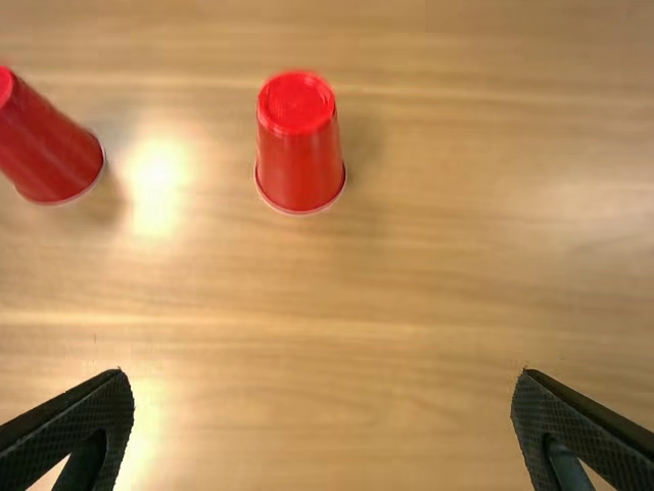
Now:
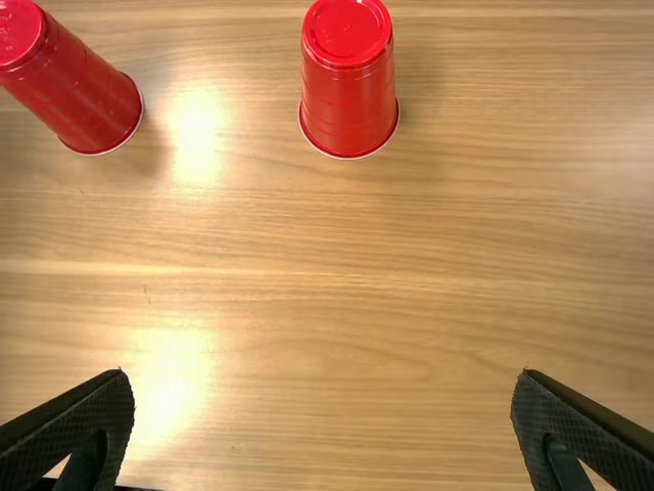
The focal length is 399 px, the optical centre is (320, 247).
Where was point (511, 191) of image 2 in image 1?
[445, 246]
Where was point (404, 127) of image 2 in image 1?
[351, 187]
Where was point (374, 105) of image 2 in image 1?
[321, 168]
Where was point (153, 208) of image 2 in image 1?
[109, 258]
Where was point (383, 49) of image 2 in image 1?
[329, 121]
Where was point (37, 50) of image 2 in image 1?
[5, 108]
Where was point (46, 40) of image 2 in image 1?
[14, 99]
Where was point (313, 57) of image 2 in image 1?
[265, 127]
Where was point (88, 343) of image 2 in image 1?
[29, 396]
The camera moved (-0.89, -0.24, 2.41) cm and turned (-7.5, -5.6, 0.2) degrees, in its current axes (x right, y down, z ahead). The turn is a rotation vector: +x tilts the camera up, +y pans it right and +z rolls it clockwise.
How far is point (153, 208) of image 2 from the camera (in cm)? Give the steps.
In image 1: (109, 258)
Lens distortion: small
Without the rotation = (109, 258) rotated by (7.5, 5.6, -0.2) degrees = (156, 207)
Disparity in x = 156 - 153 = 3 px, too small to triangulate
Estimated depth ~ 37.9 cm
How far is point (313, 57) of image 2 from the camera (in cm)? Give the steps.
In image 1: (265, 127)
Lens distortion: small
Without the rotation = (265, 127) rotated by (7.5, 5.6, -0.2) degrees = (302, 69)
Disparity in y = 69 - 57 = 12 px
Pixels from centre = 69 - 247 = -178 px
Depth = (focal length * move down - pixels from centre * move ahead) / disparity = (399 * (-0.24) - (-178) * 2.41) / 12 = (-95.76 - (-428.98)) / 12 = 333.22 / 12 = 27.8 cm
